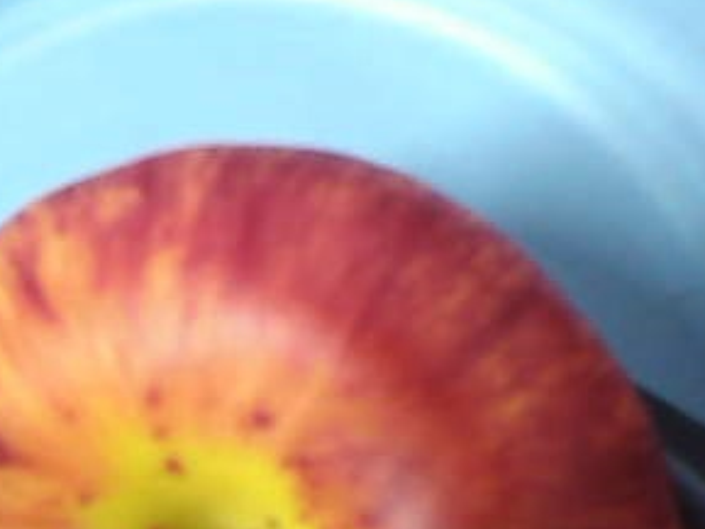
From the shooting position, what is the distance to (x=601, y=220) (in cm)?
15.1

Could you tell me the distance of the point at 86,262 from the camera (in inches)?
3.27

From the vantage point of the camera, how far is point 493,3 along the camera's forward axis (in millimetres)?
155

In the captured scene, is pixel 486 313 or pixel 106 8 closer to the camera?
pixel 486 313

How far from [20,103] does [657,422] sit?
4.18 inches

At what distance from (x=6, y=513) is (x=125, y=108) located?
0.096 meters

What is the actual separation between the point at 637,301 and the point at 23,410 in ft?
0.298

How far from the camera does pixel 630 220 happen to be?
0.151 meters

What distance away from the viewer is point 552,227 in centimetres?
15.2

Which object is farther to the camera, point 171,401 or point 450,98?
point 450,98

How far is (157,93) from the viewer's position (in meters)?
0.165

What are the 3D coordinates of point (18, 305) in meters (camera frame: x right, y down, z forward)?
(-0.025, 0.003, 0.083)

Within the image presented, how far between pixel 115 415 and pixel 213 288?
0.011 metres

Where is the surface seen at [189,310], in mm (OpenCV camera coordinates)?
(-12, 3, 80)

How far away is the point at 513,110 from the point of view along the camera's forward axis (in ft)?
0.510

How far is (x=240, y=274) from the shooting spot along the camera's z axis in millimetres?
81

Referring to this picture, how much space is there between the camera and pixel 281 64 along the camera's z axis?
0.163 m

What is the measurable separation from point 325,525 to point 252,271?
1.9 centimetres

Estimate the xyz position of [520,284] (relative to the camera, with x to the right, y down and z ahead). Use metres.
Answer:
(0.013, 0.001, 0.088)

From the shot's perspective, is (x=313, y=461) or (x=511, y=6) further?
(x=511, y=6)
